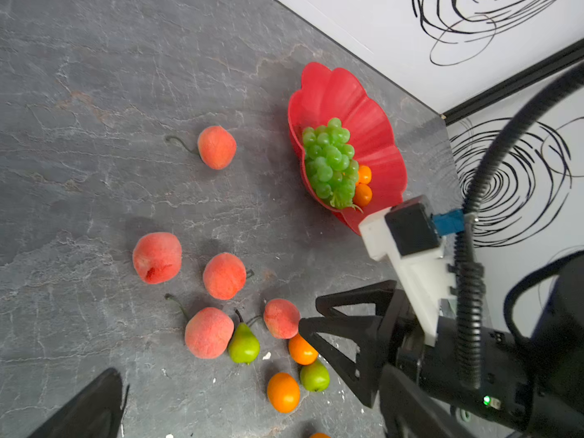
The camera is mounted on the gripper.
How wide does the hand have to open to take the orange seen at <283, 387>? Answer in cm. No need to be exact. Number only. 3
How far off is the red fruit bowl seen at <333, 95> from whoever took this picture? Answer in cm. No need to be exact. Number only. 45
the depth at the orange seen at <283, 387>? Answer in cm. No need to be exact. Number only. 28
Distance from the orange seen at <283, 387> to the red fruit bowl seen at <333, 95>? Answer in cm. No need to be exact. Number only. 40
